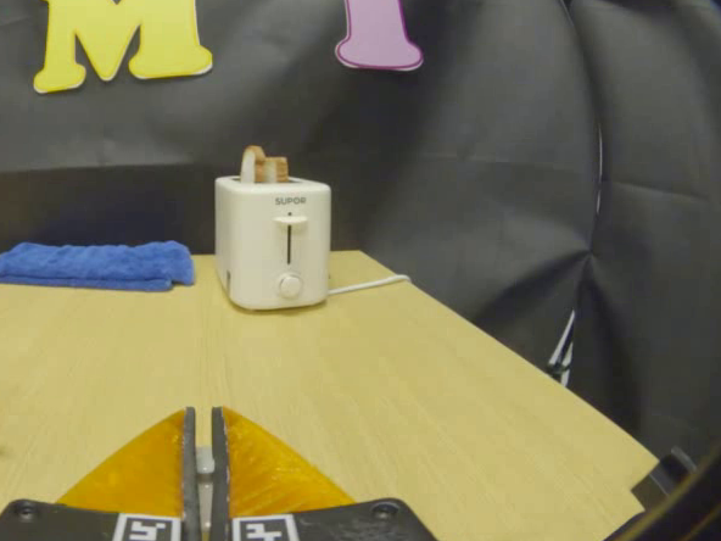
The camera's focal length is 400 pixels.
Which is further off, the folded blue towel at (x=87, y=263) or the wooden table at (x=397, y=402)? Comparing the wooden table at (x=397, y=402) and the folded blue towel at (x=87, y=263), the more distant object is the folded blue towel.
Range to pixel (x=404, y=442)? Pixel (x=404, y=442) has a depth from the camera of 25.9 centimeters.
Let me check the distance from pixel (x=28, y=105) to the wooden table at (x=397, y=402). The distance of pixel (x=28, y=105) from the wooden table at (x=397, y=402) is about 80.1 centimeters.
